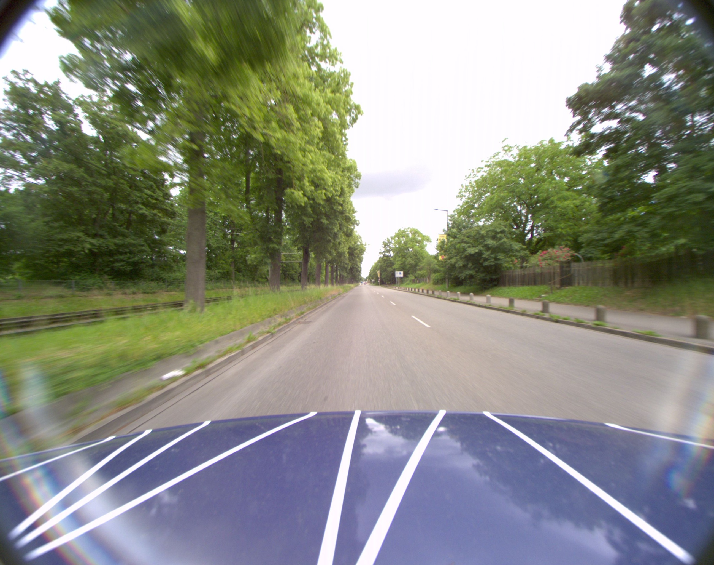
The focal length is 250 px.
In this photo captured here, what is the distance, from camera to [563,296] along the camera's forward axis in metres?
14.9

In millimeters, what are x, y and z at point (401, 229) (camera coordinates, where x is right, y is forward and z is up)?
(13558, 79301, 17655)

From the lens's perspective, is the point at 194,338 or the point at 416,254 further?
the point at 416,254

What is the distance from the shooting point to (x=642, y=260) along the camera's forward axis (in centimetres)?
1201

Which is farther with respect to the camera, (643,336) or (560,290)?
(560,290)

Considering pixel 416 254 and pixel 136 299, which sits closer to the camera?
pixel 136 299

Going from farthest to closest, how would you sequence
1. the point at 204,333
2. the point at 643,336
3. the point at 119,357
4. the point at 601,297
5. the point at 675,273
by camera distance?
the point at 601,297 → the point at 675,273 → the point at 643,336 → the point at 204,333 → the point at 119,357

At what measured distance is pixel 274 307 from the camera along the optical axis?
10.6 m

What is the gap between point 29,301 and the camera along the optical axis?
1389 centimetres

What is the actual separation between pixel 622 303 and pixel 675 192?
519 centimetres

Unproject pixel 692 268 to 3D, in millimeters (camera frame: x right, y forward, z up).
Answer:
(13712, 10303, 689)

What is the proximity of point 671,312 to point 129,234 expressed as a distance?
109ft

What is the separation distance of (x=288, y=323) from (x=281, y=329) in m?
0.70

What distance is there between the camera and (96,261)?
1835 centimetres

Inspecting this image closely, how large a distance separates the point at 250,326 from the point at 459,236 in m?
26.8

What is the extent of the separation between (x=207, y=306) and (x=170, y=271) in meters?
24.9

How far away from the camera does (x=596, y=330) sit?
781cm

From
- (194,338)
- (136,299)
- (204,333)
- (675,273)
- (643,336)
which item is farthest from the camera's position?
(136,299)

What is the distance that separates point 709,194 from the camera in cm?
778

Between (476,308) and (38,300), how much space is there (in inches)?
1002

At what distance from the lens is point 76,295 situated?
1625cm

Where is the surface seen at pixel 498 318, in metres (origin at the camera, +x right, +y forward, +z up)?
(6.38, 11.42, -1.49)

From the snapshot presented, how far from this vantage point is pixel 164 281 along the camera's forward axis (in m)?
24.3
